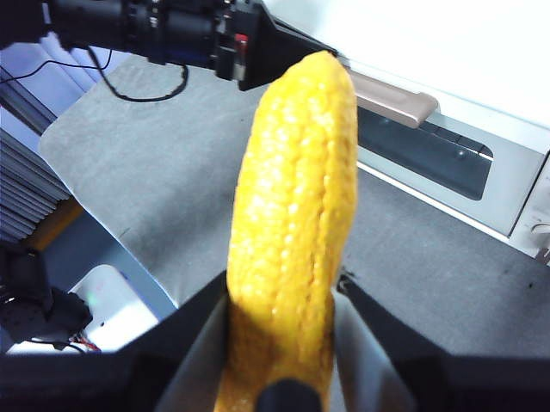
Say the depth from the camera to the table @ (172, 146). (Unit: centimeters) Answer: Looks like 61.8 centimeters.
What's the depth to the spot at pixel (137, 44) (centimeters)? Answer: Its depth is about 32.3 centimeters.
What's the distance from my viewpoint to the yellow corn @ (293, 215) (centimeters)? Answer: The depth is 10.0 centimeters.
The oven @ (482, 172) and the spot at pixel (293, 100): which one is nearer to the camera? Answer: It looks like the spot at pixel (293, 100) is nearer.
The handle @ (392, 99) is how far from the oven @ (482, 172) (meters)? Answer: Looks like 0.103 meters.
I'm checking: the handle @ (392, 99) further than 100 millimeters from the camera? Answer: yes
